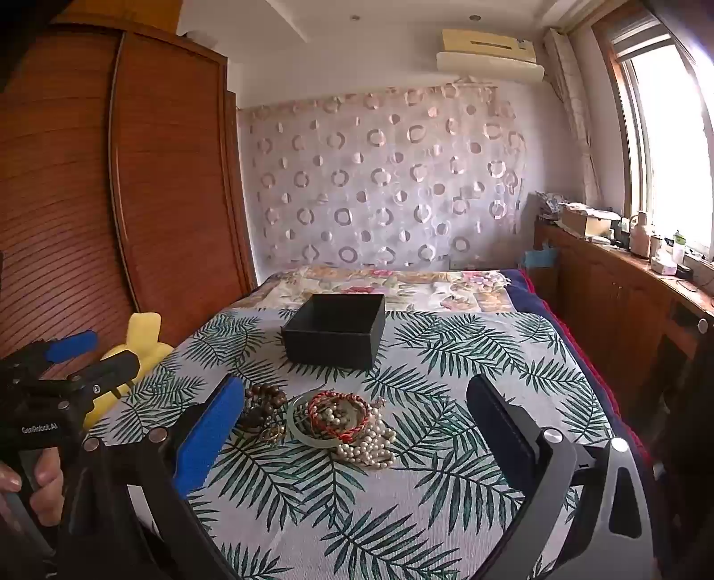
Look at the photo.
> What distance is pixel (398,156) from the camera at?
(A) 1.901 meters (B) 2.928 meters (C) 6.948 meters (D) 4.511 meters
(A) 1.901 meters
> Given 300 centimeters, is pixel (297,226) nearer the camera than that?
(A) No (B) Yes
(B) Yes
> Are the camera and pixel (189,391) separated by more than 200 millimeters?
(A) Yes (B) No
(A) Yes
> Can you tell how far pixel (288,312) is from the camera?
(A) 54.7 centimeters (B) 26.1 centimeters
(A) 54.7 centimeters
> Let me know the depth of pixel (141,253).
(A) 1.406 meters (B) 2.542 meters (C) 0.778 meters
(C) 0.778 meters
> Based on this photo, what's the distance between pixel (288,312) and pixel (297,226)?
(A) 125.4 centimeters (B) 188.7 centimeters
(B) 188.7 centimeters
